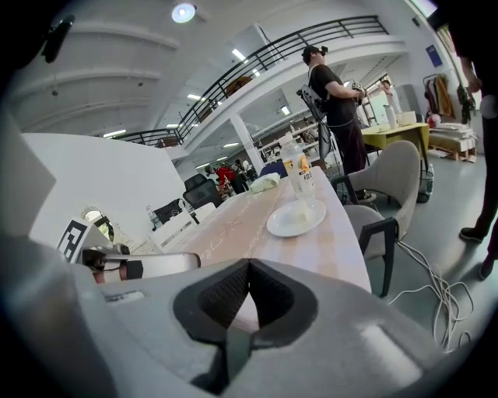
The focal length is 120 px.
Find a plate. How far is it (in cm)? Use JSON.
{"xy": [288, 221], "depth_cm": 27.9}
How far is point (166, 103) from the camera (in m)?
2.749
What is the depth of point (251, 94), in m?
2.336
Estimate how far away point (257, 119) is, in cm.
366.2
